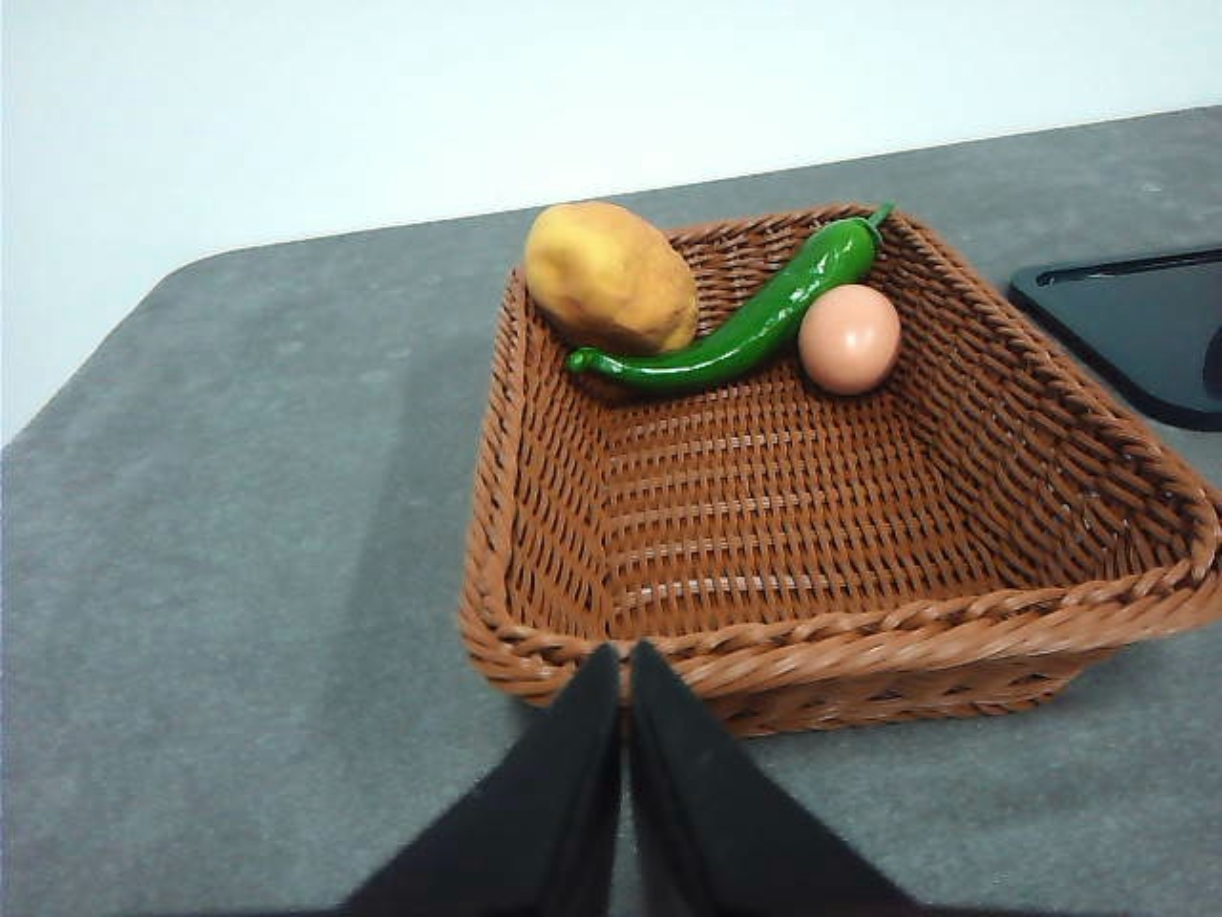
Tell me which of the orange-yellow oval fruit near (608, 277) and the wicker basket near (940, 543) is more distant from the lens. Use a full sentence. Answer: Of the orange-yellow oval fruit near (608, 277) and the wicker basket near (940, 543), the more remote from the camera is the orange-yellow oval fruit.
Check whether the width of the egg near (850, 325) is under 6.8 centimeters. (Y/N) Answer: Y
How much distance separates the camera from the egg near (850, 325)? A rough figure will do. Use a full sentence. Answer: The estimated depth of the egg near (850, 325) from the camera is 36 centimeters.
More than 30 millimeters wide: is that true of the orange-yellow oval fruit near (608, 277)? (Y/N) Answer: Y
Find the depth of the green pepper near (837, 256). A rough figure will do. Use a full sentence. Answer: The distance from the camera to the green pepper near (837, 256) is 39 centimeters.
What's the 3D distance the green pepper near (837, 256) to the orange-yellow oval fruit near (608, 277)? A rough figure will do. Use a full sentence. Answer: The 3D distance between the green pepper near (837, 256) and the orange-yellow oval fruit near (608, 277) comes to 11 centimeters.
